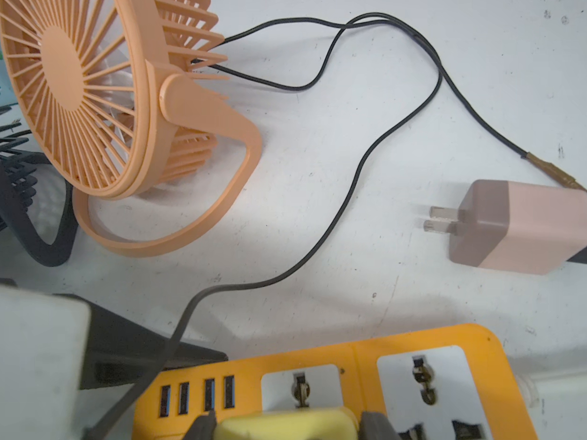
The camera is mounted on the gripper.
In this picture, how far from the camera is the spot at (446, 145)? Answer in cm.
Approximately 21.7 cm

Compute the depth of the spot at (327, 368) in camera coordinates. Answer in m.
Approximately 0.134 m

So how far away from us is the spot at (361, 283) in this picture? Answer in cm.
Approximately 17.8 cm

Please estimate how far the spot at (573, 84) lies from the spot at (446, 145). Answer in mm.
Approximately 91 mm

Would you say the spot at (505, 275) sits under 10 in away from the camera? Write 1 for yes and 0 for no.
1

